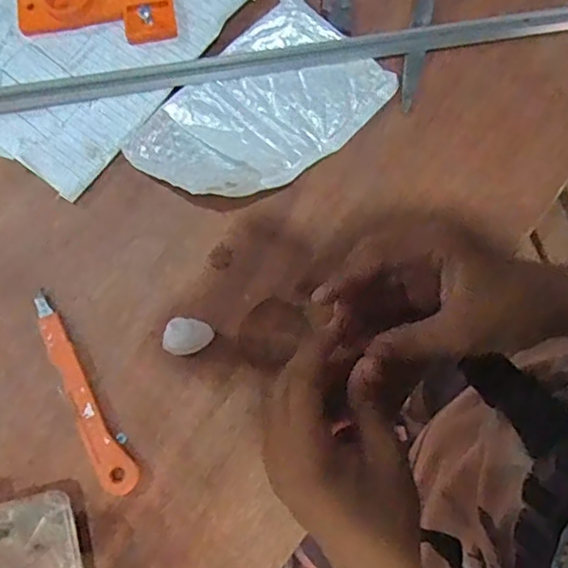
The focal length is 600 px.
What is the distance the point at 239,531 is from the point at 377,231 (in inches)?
8.65

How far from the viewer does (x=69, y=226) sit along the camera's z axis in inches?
16.79

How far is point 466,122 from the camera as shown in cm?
45.1

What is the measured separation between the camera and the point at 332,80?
443mm

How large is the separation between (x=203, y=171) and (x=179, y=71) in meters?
0.08

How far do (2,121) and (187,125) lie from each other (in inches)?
5.28

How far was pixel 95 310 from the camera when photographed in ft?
1.35

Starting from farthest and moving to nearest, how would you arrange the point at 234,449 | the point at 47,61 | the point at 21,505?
the point at 47,61, the point at 234,449, the point at 21,505

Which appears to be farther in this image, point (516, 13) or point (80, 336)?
point (516, 13)

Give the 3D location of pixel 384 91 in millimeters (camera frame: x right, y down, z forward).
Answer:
(75, -144, 446)

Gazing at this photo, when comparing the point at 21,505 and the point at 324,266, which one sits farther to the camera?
the point at 324,266

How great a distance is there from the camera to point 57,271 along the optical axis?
0.42m

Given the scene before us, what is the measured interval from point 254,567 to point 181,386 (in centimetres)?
12.2

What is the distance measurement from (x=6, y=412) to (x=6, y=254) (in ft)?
0.36

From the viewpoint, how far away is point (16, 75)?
0.44m

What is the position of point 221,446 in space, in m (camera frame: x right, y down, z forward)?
(-0.041, 0.106, 0.394)

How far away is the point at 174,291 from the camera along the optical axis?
1.370 feet

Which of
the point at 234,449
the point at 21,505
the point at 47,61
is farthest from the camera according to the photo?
the point at 47,61

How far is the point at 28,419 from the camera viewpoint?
1.316 feet

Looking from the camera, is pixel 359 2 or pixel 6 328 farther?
pixel 359 2

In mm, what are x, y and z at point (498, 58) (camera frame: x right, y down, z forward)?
(164, -173, 459)

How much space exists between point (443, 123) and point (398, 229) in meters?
0.09

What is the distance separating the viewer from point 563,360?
472 mm
